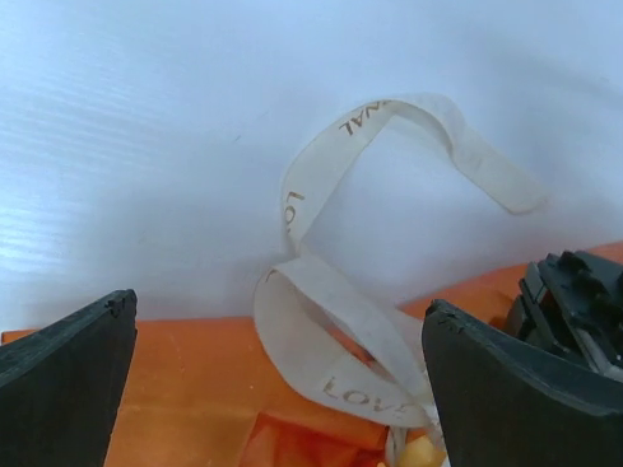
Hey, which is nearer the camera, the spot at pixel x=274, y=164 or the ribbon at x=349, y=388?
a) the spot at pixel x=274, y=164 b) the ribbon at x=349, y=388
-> b
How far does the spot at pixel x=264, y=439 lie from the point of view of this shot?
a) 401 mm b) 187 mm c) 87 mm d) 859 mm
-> b
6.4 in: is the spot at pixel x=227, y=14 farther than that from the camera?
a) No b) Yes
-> b
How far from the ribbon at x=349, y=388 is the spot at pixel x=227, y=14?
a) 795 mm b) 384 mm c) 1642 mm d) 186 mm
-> d
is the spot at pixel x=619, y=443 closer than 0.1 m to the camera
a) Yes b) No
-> a
